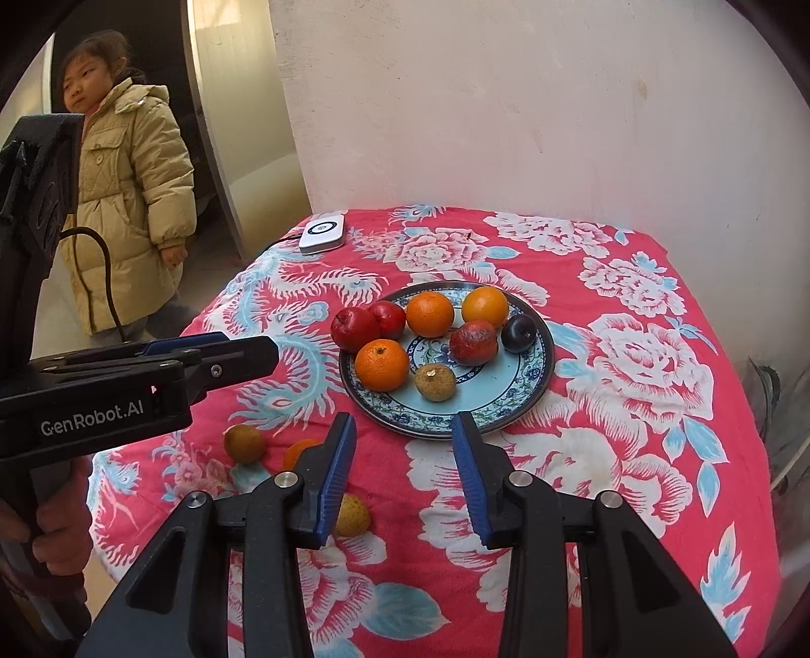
> Does the small brown fruit seen at x=246, y=446 come after or before the image centre in a right-to-left scan?
after
> If the small brown fruit seen at x=246, y=446 were shoved to the right across the picture, would it head toward the middle or the edge?
the middle
